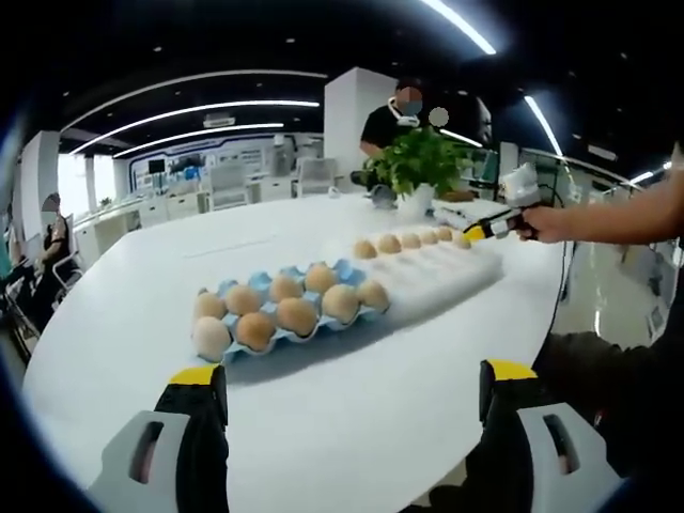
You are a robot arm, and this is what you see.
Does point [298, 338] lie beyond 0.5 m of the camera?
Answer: no
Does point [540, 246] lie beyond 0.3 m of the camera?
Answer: yes
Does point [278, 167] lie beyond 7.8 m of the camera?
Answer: no
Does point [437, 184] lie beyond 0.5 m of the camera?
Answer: yes
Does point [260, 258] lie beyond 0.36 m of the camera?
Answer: yes
